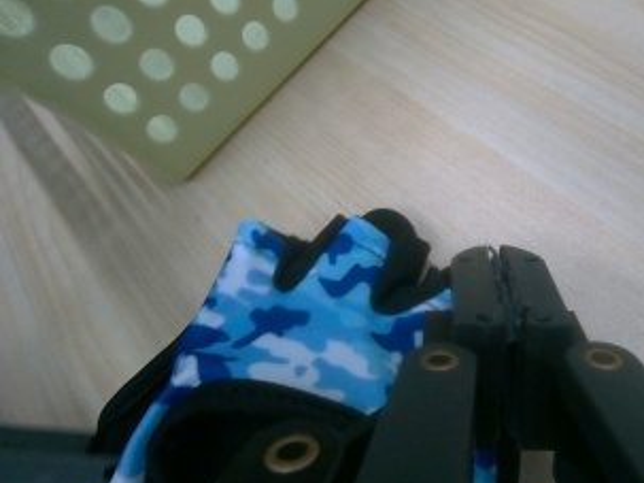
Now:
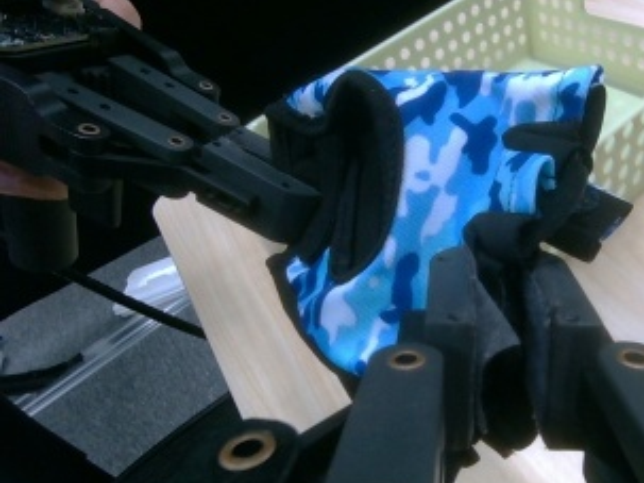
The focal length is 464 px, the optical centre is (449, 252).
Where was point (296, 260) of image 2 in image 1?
moved
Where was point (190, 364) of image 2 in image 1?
hidden
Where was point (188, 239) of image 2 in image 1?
out of view
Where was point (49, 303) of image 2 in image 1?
out of view
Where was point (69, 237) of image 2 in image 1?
out of view
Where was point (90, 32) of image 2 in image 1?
out of view
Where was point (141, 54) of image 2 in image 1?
moved
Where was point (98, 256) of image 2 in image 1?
out of view
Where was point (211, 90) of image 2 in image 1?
moved
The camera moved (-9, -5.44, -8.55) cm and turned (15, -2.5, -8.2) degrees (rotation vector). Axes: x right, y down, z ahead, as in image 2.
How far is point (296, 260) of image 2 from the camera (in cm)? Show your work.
Same point in image 1: it moved, so can't triangulate
Depth by eye ≈ 16.0 cm
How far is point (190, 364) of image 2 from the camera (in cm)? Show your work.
Same point in image 1: hidden, so can't triangulate
Depth by eye ≈ 116.9 cm
